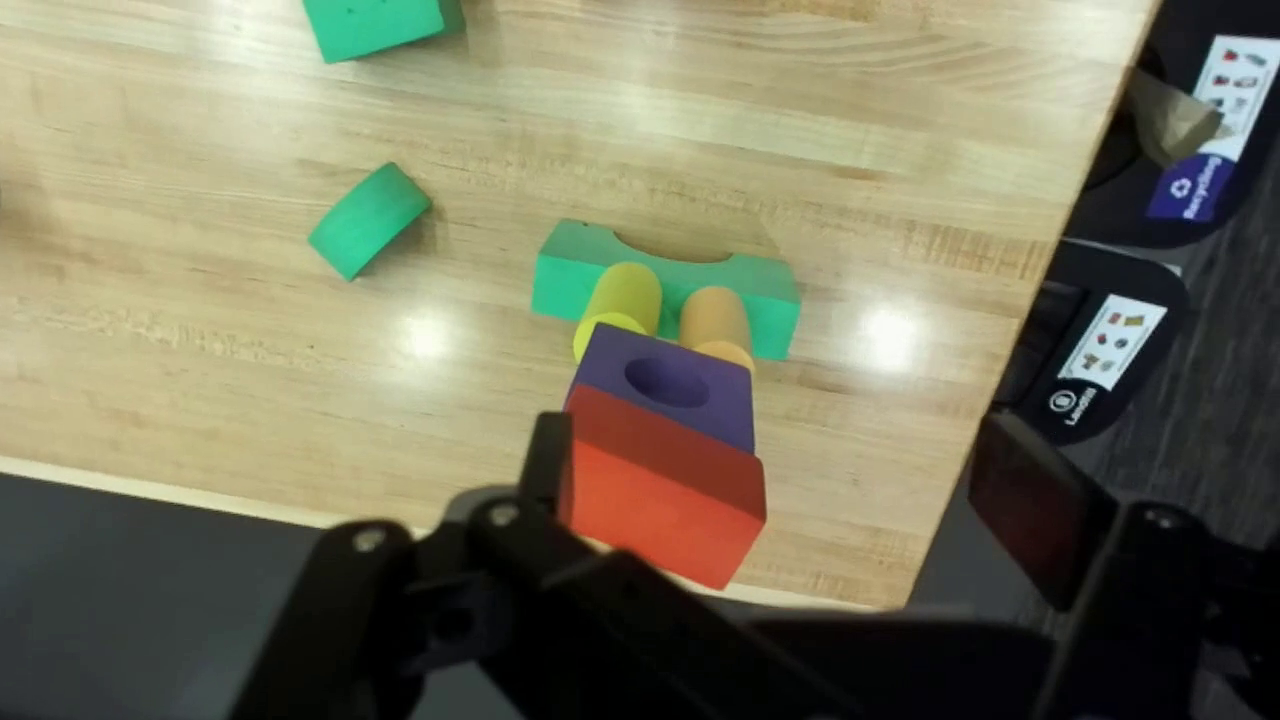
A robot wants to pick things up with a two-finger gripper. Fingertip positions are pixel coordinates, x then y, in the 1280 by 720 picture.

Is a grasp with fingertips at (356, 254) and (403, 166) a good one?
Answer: No

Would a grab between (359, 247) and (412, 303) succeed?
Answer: No

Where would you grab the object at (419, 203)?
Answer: [[336, 187], [406, 252]]

